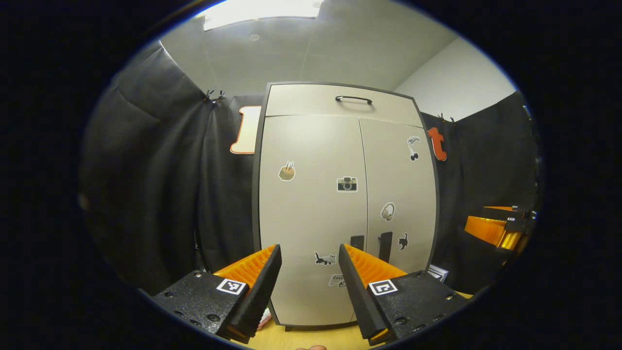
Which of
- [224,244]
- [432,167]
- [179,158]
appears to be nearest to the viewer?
[432,167]

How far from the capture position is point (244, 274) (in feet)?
0.27

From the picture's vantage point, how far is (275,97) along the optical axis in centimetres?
40.5

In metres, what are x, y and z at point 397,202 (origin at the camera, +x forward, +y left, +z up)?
(0.349, -0.223, -0.073)

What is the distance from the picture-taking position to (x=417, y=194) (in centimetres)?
35.3

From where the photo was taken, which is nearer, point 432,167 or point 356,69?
point 432,167

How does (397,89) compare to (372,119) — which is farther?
(397,89)

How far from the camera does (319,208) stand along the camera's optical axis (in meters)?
0.34

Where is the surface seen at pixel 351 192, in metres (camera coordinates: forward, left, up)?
(0.351, -0.096, -0.038)

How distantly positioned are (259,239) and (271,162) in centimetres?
20.7

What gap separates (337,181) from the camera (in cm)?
35.5

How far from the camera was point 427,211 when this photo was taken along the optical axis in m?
0.34

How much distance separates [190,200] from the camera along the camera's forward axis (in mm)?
569

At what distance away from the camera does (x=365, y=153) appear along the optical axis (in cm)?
37.0

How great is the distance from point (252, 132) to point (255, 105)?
0.22m

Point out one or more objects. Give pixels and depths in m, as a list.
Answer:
- stickered cabinet [339, 194]: 0.350 m

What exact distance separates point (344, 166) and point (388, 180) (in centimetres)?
12.3

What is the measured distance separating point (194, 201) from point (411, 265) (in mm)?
923
